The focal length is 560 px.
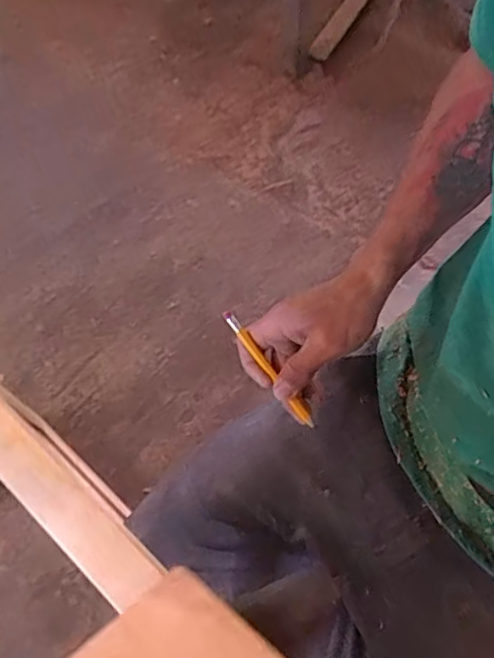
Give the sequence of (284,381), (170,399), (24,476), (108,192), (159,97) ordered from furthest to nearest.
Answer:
(159,97) > (108,192) > (170,399) > (24,476) > (284,381)

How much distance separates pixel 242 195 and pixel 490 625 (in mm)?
784

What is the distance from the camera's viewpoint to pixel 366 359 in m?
0.526

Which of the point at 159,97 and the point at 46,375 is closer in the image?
the point at 46,375

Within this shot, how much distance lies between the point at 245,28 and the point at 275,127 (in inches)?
11.84

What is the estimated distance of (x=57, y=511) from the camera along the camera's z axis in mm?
491

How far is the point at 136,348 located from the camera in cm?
90.4

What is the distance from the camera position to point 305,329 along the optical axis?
1.486 feet

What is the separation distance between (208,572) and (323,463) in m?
0.166

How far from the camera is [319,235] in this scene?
0.975 meters

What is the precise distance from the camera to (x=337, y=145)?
1071mm

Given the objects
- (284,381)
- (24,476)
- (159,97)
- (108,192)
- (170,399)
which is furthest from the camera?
(159,97)

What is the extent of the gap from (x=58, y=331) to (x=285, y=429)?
52.2 cm

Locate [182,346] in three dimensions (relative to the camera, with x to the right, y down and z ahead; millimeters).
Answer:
(-102, 29, 898)

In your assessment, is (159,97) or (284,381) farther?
(159,97)

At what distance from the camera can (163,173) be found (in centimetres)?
105.4

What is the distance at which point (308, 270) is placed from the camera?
944 millimetres

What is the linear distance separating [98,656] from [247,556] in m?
0.233

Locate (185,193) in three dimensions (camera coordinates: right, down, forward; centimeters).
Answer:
(-11.0, -24.2, 103.4)

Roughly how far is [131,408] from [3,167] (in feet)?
1.890

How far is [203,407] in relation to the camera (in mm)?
848

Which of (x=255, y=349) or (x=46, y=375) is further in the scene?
(x=46, y=375)

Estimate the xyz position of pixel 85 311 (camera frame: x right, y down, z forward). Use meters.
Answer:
(-0.267, -0.028, 0.944)
